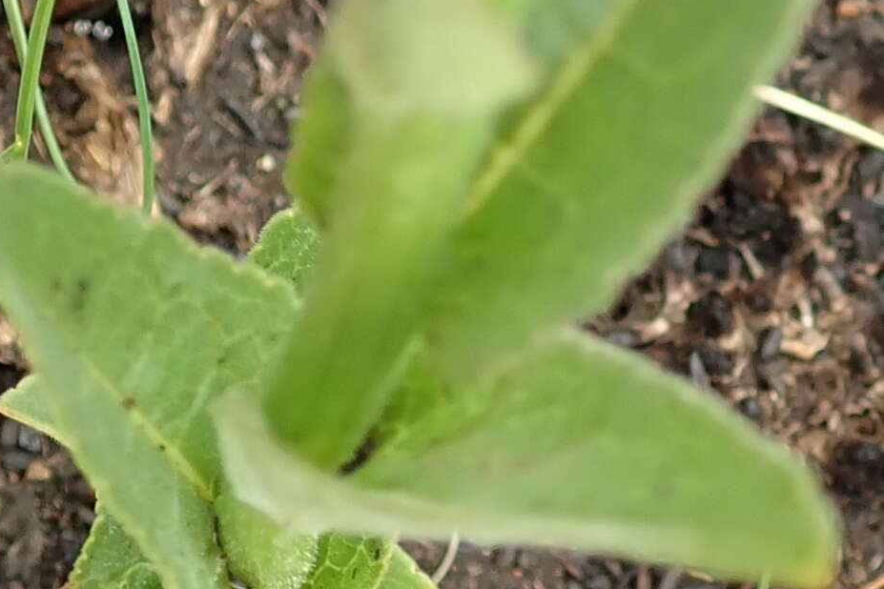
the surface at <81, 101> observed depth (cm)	31.5
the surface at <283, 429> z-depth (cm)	18.9
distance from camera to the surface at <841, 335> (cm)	34.0
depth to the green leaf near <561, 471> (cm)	16.9
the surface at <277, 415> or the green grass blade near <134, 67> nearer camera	surface at <277, 415>
